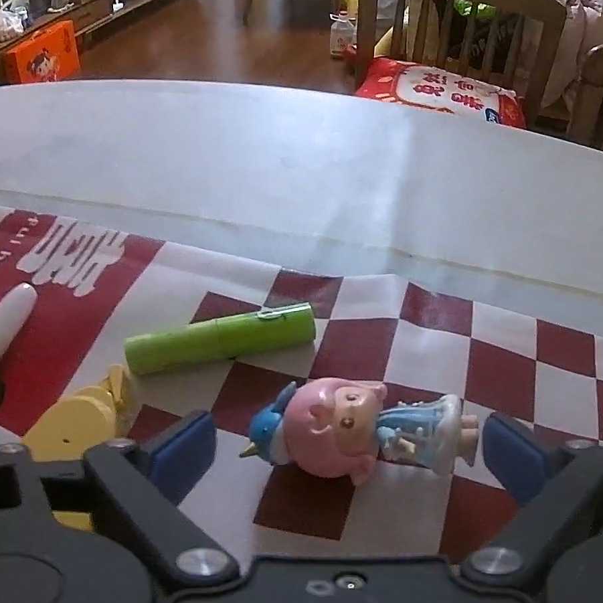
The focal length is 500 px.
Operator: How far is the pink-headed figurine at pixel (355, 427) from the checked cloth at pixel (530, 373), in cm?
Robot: approximately 9.4 cm
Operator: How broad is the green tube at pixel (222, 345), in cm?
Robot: approximately 1.8 cm
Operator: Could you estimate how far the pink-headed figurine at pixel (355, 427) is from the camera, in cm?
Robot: approximately 15.0 cm
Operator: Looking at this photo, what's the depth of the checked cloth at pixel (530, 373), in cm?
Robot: approximately 20.5 cm
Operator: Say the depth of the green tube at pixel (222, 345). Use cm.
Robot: approximately 19.9 cm
